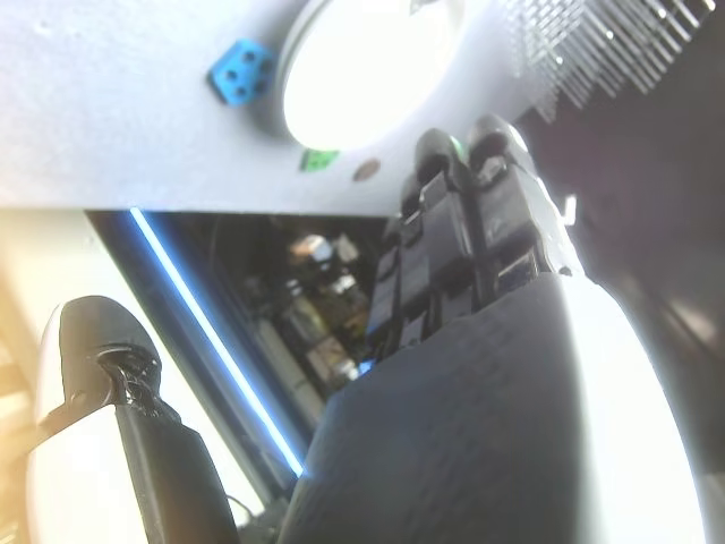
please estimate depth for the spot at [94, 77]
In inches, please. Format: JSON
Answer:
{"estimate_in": 8.7}
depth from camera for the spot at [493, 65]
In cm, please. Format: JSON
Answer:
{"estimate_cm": 52.8}
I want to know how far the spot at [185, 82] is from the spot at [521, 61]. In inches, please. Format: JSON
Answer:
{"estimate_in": 19.9}
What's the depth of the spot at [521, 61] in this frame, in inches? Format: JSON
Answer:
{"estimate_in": 22.4}
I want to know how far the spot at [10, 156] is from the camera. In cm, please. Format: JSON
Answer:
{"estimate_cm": 22.8}
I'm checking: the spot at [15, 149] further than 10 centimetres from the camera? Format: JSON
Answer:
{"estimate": true}
